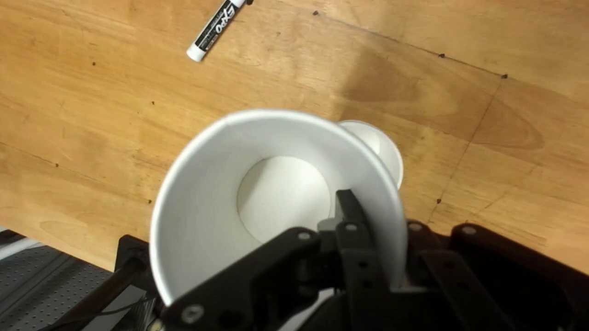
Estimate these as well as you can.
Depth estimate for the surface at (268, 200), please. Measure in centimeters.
I'd estimate 21.6 cm.
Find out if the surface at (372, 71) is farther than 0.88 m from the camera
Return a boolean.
false
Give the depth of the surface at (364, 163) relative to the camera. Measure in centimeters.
Depth: 13.9 cm.
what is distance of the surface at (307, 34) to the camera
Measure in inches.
15.1 in or so.
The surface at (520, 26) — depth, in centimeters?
About 34.3 cm.
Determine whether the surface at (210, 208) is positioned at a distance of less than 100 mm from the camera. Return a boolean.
false
